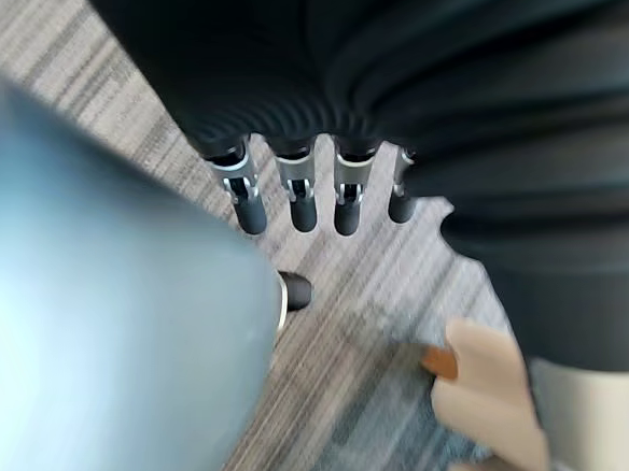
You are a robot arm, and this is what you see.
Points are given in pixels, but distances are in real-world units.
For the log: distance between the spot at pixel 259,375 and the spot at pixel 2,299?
9.5cm.
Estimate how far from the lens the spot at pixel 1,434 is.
8.1cm.
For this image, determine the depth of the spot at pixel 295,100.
7.4cm.
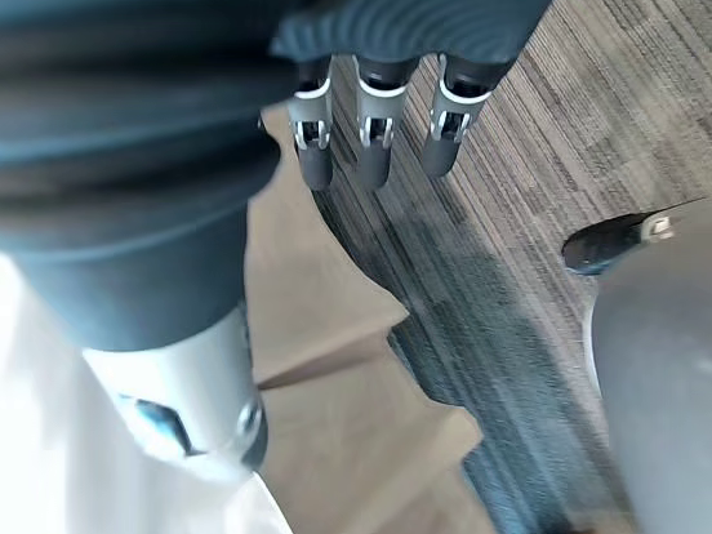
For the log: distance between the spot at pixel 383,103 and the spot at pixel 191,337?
11.3cm.
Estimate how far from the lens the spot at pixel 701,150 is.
51.6cm.
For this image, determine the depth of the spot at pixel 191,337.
6.7cm.
